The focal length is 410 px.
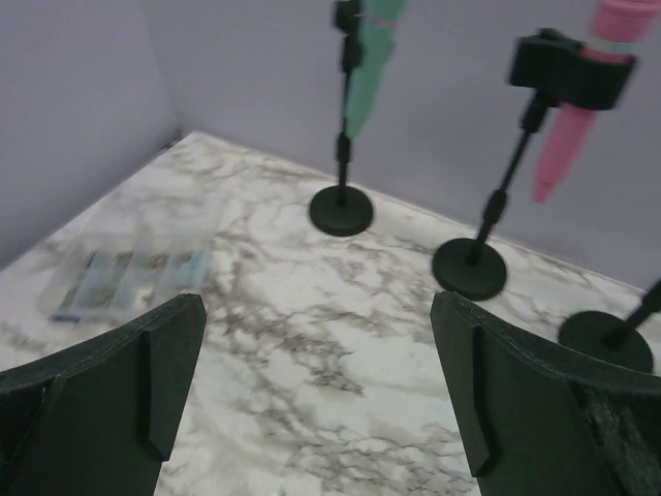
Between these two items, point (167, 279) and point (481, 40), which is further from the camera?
point (167, 279)

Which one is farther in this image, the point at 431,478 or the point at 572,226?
the point at 572,226

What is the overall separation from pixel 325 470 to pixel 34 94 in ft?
2.148

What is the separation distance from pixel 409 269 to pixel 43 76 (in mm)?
613

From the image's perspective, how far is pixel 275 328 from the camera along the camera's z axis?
53.7 cm

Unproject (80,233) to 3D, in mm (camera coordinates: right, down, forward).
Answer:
(-407, -28, 646)

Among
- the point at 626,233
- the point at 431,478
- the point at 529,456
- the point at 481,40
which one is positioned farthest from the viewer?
the point at 626,233

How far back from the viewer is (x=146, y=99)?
77.0 cm

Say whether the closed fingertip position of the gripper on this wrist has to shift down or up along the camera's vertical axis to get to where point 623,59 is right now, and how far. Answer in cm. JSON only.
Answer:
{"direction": "up", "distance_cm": 17.2}

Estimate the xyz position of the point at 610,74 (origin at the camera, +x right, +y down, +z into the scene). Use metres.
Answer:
(0.226, -0.142, 0.326)

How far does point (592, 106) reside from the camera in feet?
1.135

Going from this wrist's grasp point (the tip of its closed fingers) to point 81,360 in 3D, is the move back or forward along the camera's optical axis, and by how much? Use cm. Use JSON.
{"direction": "back", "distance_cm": 6.3}

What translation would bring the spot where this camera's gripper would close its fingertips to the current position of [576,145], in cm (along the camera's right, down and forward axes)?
(23.8, -12.0, 23.3)

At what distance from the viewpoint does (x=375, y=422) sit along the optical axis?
45.8 cm

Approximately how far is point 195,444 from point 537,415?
45.1 cm

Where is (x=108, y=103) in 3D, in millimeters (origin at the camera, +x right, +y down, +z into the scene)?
(-393, -256, 702)

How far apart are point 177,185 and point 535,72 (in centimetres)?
58.6

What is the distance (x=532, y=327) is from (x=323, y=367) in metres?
0.284

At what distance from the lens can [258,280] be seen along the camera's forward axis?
58.7 cm

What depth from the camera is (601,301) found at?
0.568 metres

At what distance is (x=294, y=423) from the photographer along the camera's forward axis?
45.7 centimetres

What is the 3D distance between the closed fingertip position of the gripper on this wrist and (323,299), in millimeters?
421

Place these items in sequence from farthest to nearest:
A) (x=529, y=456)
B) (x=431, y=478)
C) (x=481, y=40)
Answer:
1. (x=481, y=40)
2. (x=431, y=478)
3. (x=529, y=456)

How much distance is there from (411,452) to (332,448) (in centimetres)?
8.6

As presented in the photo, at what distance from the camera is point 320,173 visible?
749 mm

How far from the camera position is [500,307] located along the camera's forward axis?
56.0cm
